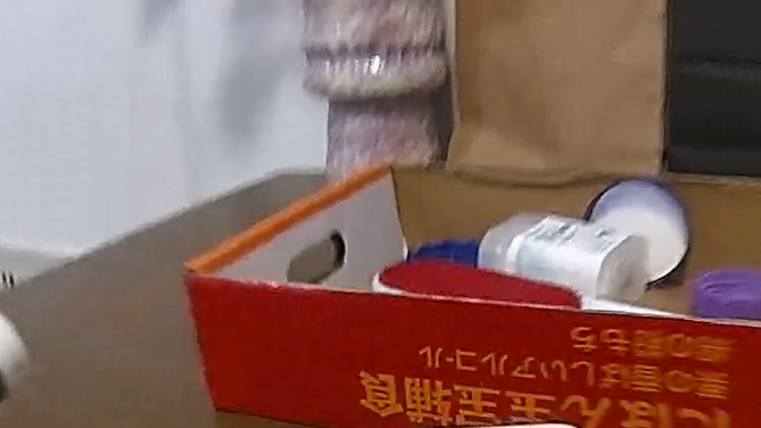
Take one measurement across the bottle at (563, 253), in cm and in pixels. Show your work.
Physical span ≈ 9.7 cm
Edges: (486, 232), (648, 277)
Apparent span = √((648 − 486)² + (277 − 232)²) = 168 px
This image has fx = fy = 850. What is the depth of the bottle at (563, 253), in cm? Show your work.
Distance from the camera = focal length × physical span ÷ apparent span = 850 × 9.7 ÷ 168 = 49.1 cm
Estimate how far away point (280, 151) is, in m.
0.930
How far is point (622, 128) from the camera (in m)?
0.675
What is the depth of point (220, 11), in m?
0.903
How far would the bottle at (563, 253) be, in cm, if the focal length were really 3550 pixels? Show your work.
Distance from the camera = focal length × physical span ÷ apparent span = 3550 × 9.7 ÷ 168 = 205.0 cm
